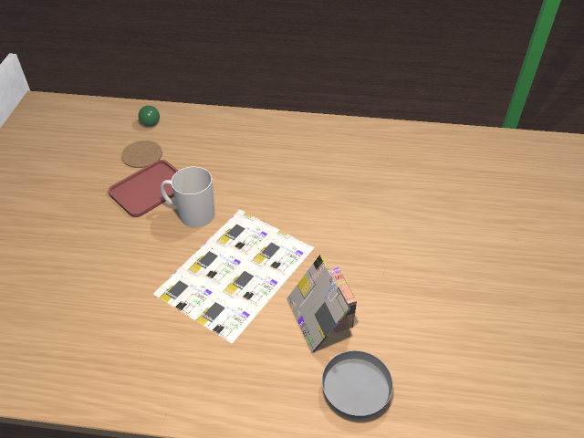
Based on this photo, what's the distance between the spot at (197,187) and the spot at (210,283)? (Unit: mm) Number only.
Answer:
250
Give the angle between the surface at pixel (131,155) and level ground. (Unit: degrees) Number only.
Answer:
0
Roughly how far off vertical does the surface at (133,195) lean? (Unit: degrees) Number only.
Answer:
90
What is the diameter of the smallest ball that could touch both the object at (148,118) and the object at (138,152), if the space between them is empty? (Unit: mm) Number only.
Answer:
49
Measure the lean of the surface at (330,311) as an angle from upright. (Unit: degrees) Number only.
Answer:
32
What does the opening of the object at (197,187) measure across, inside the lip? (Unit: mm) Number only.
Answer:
87
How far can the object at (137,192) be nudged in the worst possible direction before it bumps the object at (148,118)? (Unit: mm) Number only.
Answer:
138
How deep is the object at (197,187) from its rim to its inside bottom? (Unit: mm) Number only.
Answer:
103
